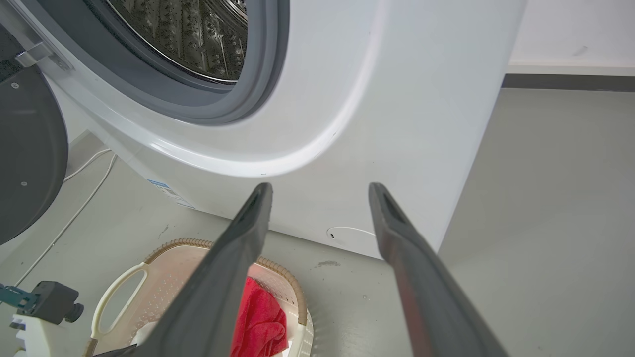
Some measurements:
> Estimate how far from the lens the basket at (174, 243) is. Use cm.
Approximately 41.0 cm.
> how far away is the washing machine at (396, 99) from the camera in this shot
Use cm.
Approximately 17.3 cm.
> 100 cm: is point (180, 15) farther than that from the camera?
No.
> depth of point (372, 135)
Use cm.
Approximately 20.7 cm.
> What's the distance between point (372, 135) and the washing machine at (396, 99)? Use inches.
Approximately 1.6 in.
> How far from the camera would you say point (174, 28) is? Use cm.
Approximately 49.0 cm.
